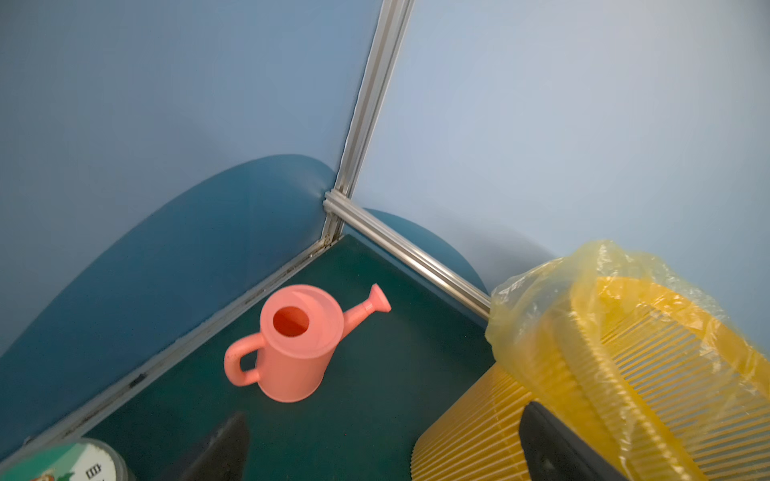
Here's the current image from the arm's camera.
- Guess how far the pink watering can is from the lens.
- 12.9 in
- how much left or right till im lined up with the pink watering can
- 3.3 in left
